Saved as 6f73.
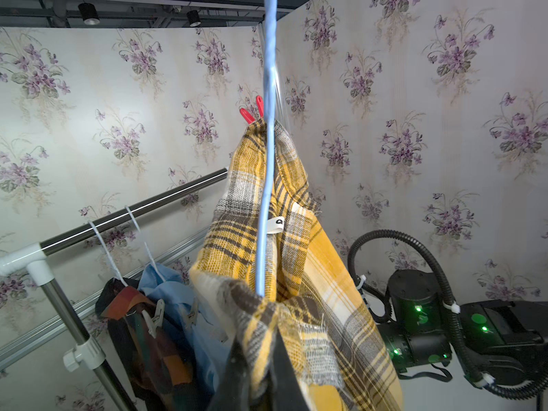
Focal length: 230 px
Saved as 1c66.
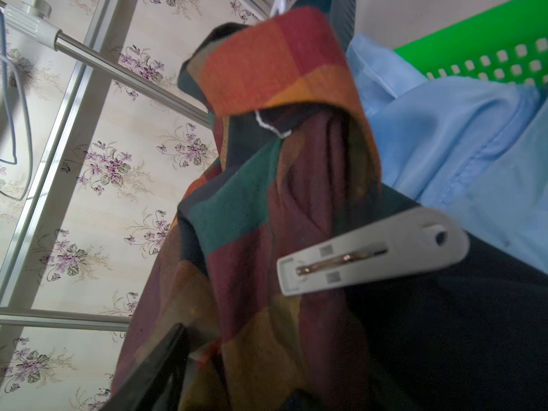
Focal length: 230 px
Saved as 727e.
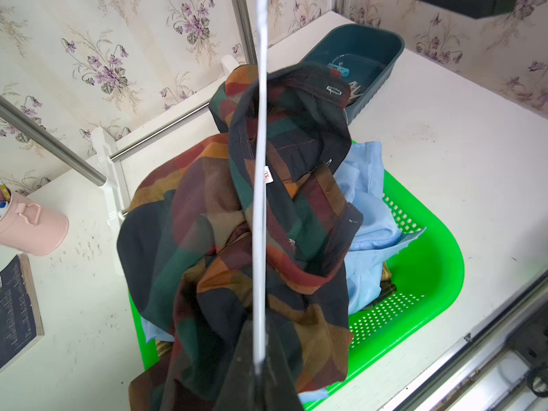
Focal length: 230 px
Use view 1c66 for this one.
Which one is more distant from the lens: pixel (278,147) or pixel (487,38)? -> pixel (487,38)
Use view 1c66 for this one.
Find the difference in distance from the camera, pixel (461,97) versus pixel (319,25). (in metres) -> 0.055m
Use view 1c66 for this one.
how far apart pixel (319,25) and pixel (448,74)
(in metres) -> 0.134m
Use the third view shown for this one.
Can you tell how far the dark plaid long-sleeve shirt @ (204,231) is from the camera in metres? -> 0.208m
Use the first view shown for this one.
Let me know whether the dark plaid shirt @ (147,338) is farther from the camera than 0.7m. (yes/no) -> no
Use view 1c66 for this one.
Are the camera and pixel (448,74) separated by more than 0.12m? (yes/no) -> yes
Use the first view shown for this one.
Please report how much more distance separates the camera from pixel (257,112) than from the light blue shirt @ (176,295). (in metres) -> 0.494m
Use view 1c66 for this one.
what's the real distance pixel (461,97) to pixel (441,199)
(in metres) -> 0.051m
